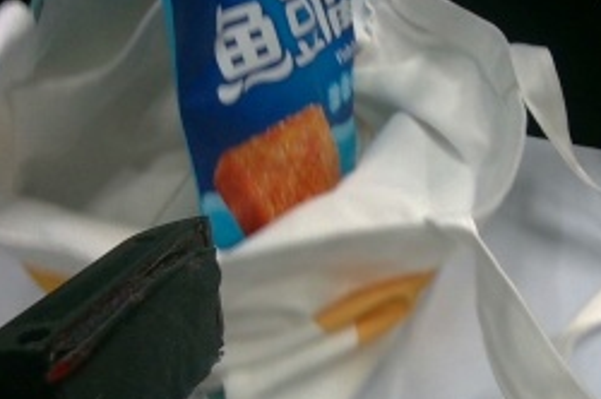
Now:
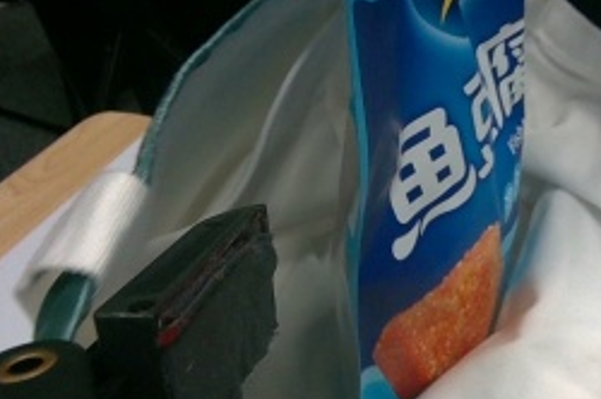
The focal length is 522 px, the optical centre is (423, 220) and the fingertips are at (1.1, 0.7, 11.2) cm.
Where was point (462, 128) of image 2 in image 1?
[277, 21]
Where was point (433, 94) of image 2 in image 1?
out of view
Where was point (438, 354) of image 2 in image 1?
[275, 202]
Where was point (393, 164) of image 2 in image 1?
[214, 31]
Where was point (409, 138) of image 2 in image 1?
[231, 18]
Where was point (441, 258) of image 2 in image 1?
[264, 115]
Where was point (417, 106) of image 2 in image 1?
out of view
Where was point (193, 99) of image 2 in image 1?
out of view
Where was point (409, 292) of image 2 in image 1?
[237, 132]
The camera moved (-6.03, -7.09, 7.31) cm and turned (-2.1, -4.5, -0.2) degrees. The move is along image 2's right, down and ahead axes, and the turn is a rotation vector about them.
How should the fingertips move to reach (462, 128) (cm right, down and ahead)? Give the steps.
Match in image 1: (277, 21)
Lens distortion: small
With the camera's turn undone = (277, 21) rotated by (2.1, 4.5, 0.2) degrees = (319, 2)
Parallax in x = 319 - 462 = -143 px
Pixels from centre = 319 - 423 = -104 px
Depth = (focal length · move right - pixels from centre · move ahead) / parallax = (522 · (-6.03) - (-104) · 7.31) / (-143) = (-3147.66 - (-760.24)) / (-143) = -2387.42 / (-143) = 16.7 cm
Right of the camera = (x - centre x) · depth / focal length = (462 - 423) · 16.7 / 522 = 1.2 cm
Down from the camera = (y - centre y) · depth / focal length = (128 - 220) · 16.7 / 522 = -2.9 cm
Offset = (right, down, depth) - fingertips = (1.2, -2.9, 16.7) - (1.1, 0.7, 11.2) = (0.1, -3.6, 5.5) cm
Between the fingers? no
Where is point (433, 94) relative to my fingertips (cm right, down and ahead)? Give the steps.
Match in image 1: out of view, so can't triangulate
Depth ≈ 14.6 cm
Right of the camera = (x - centre x) · depth / focal length = (433 - 423) · 14.6 / 522 = 0.3 cm
Down from the camera = (y - centre y) · depth / focal length = (94 - 220) · 14.6 / 522 = -3.5 cm
Offset = (right, down, depth) - fingertips = (0.3, -3.5, 14.6) - (1.1, 0.7, 11.2) = (-0.8, -4.2, 3.4) cm
Between the fingers? no
